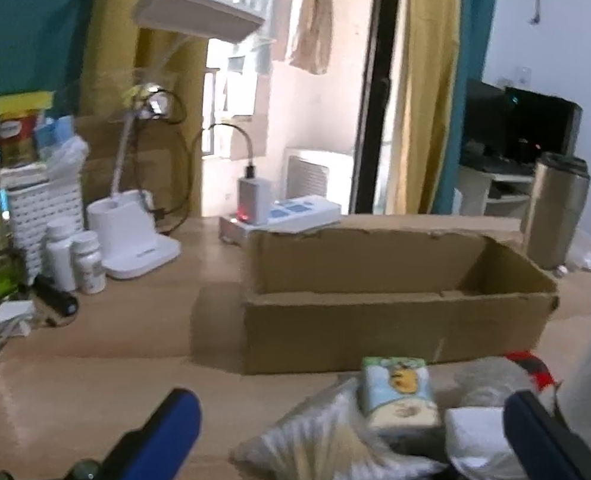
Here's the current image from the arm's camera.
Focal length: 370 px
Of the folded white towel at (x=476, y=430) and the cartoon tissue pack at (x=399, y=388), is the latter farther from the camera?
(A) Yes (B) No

A

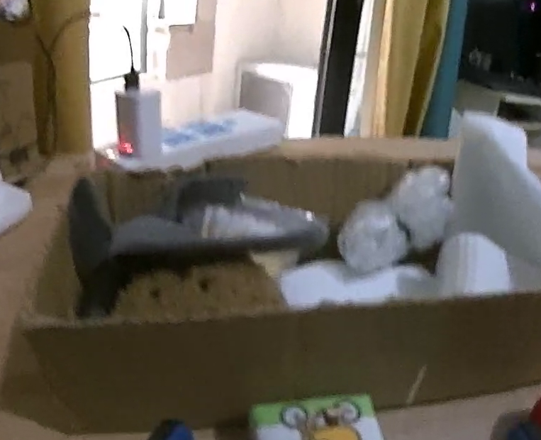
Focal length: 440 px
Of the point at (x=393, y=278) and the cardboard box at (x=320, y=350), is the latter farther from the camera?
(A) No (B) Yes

A

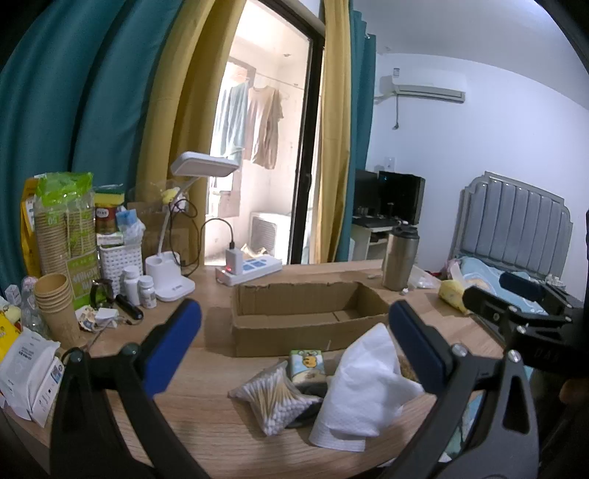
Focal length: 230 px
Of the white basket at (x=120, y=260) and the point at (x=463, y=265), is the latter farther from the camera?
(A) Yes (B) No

A

